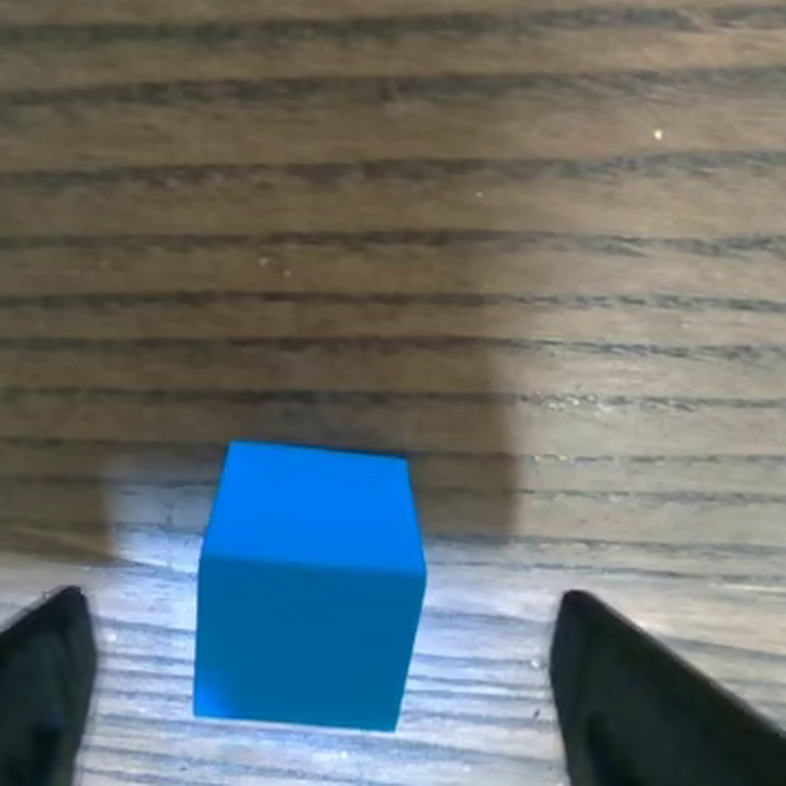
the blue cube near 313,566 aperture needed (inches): 1.0
